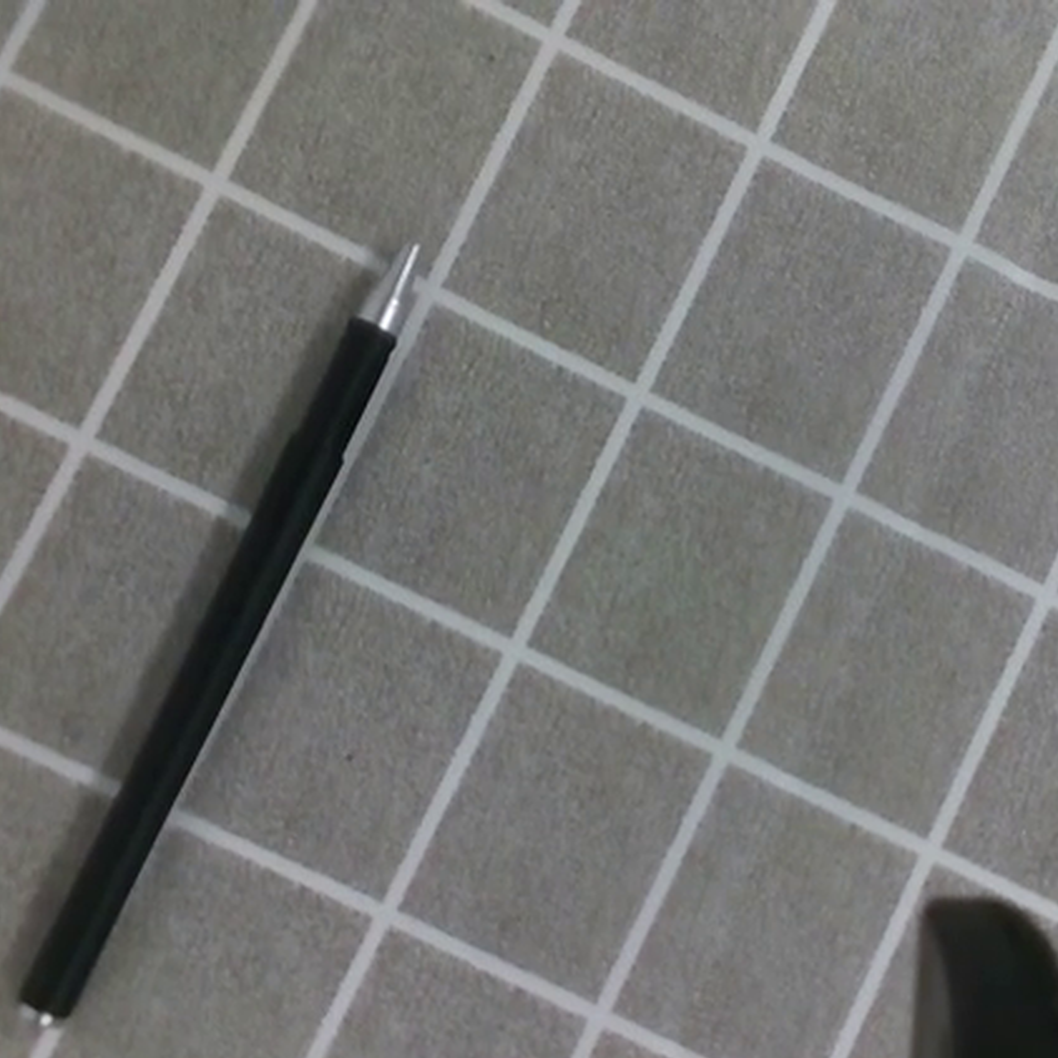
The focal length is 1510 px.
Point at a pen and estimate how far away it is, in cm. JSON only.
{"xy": [227, 627], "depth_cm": 25.4}
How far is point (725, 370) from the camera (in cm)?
26.5
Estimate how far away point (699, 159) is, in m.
0.268
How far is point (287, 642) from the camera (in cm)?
25.7
